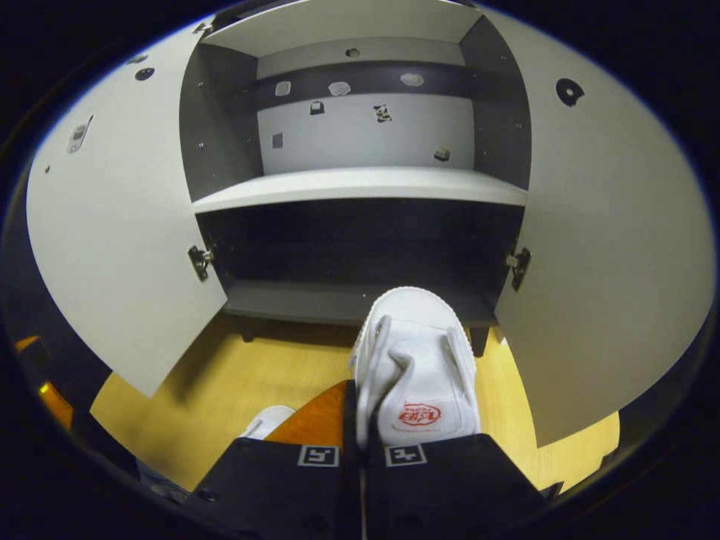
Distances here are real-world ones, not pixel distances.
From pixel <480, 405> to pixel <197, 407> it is 49.4 centimeters.
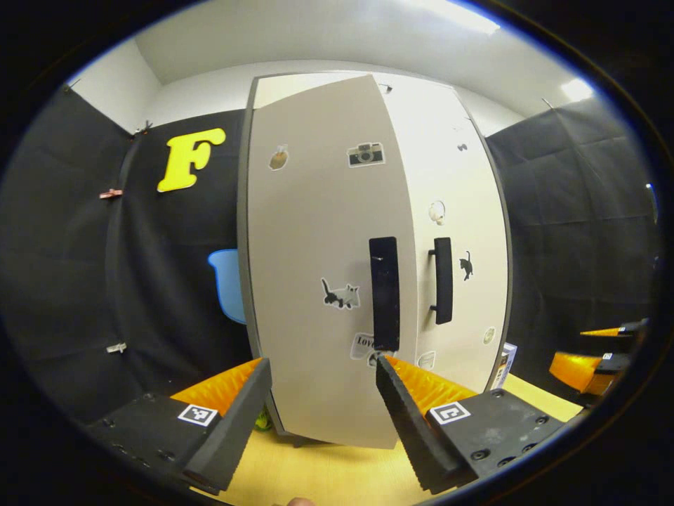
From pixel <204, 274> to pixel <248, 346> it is 32.6 centimeters.
